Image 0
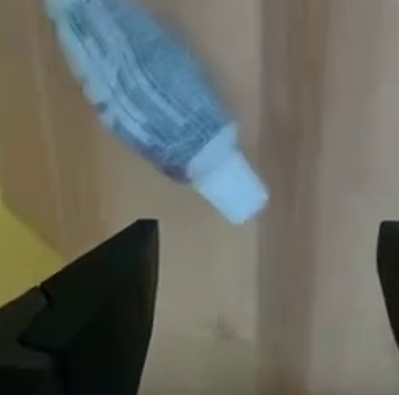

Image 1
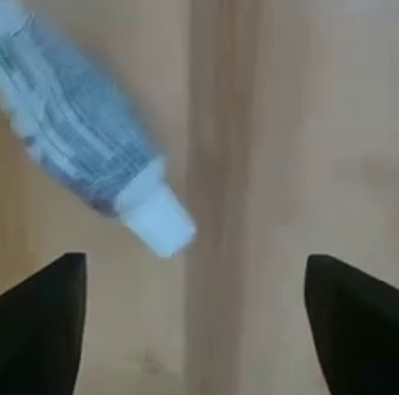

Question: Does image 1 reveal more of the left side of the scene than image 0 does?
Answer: No

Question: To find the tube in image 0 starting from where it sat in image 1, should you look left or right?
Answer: Right

